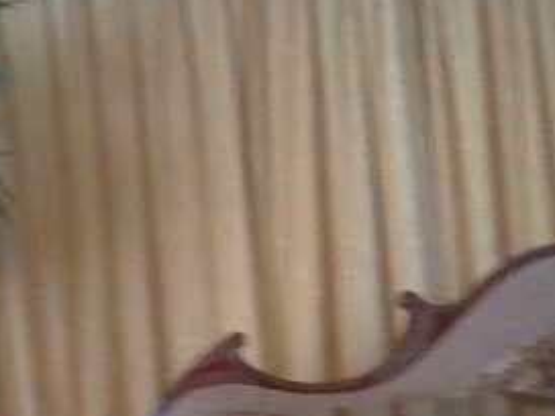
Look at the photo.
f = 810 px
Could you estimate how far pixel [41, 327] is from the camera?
118.0 in
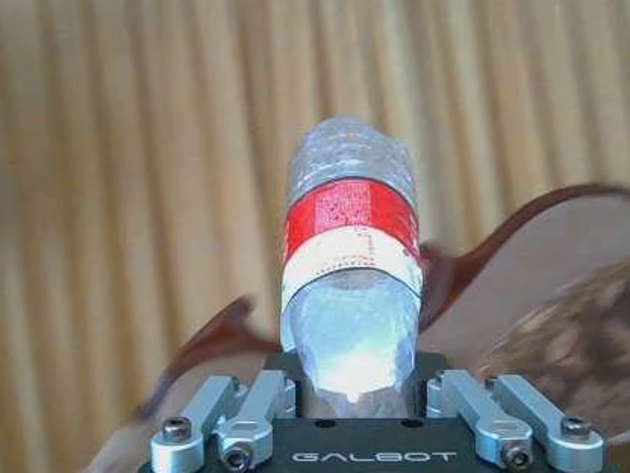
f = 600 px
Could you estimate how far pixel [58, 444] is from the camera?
85.4 in
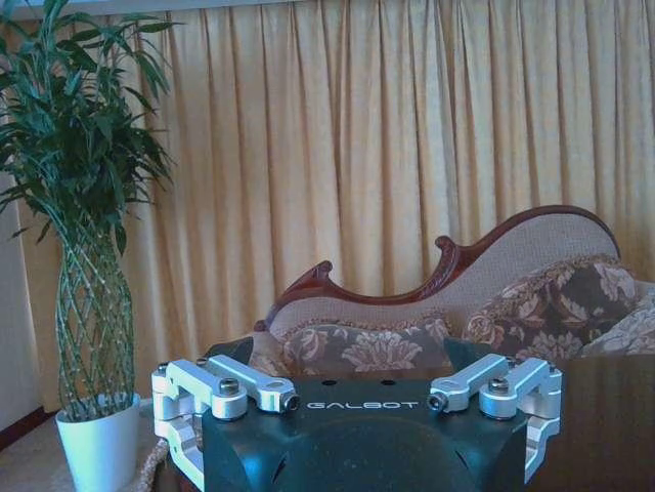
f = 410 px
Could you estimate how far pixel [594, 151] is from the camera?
92.3 in
